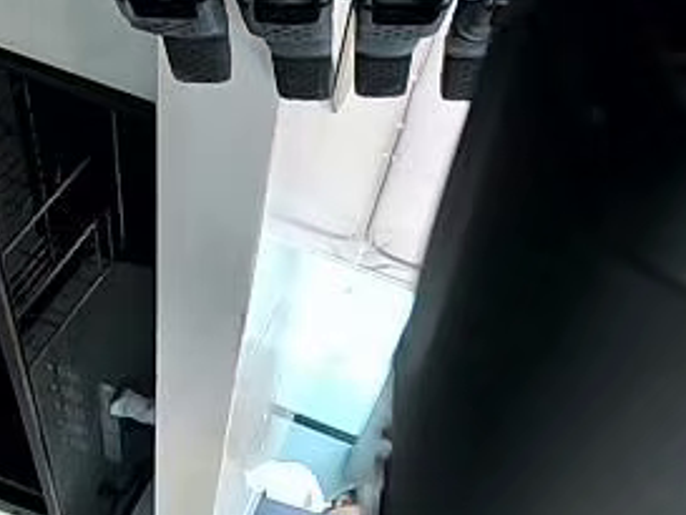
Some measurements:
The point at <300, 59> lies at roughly 15.0cm from the camera.
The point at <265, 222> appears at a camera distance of 26.3cm.
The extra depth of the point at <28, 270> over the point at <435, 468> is 36.0cm.
